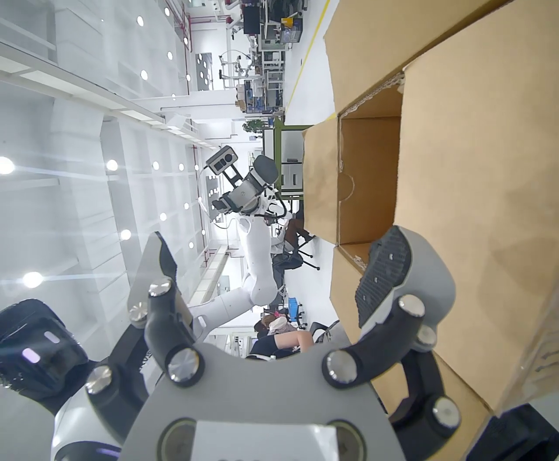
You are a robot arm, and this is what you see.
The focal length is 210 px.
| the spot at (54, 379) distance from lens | 39.0 cm |
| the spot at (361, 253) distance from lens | 33.7 cm |
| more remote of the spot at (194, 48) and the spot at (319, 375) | the spot at (194, 48) |
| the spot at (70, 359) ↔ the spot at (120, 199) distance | 515.5 cm |
